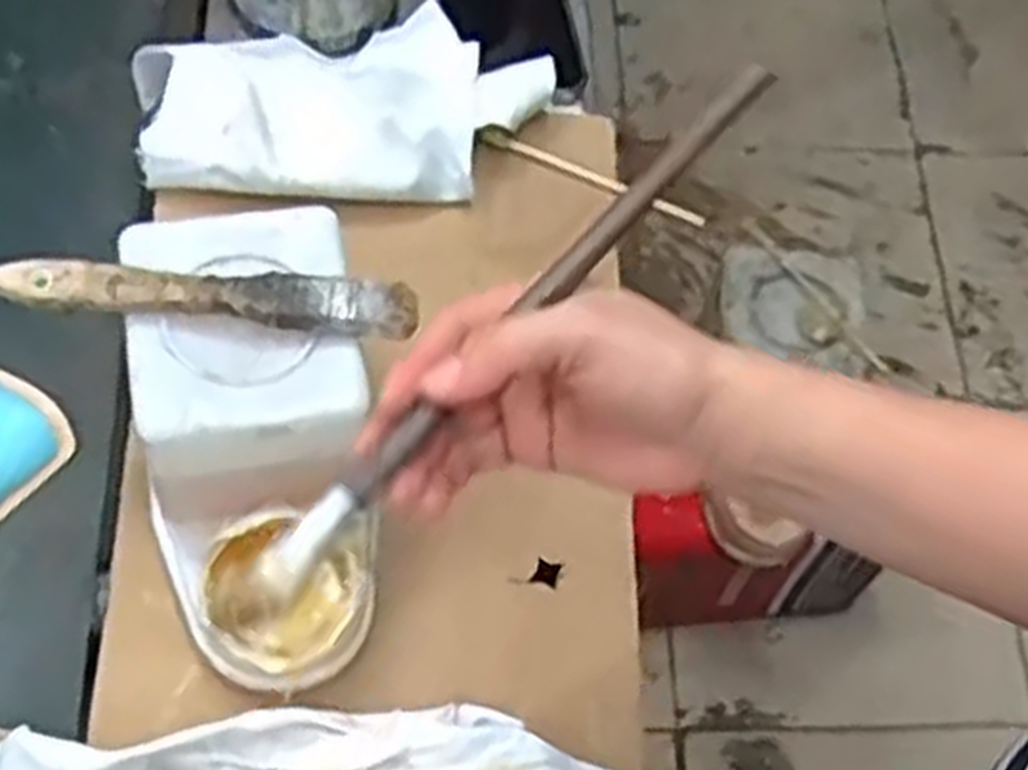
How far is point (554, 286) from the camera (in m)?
0.443
